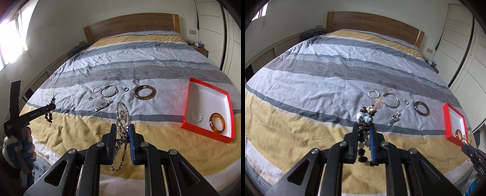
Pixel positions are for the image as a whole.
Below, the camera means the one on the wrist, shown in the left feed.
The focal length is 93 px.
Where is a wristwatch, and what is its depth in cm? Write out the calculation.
Position in the image: (104, 105)
Edge pixels: (94, 110), (113, 101)
Apparent size = √((113 - 94)² + (110 - 101)²) = 21 px
True size ≈ 7.4 cm
Distance = focal length × true size / apparent size = 93 × 7.4 / 21 = 32.8 cm
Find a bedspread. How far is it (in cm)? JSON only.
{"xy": [75, 128], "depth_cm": 27.9}
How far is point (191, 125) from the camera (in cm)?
18.3
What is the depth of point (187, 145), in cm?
17.6
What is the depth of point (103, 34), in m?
1.427
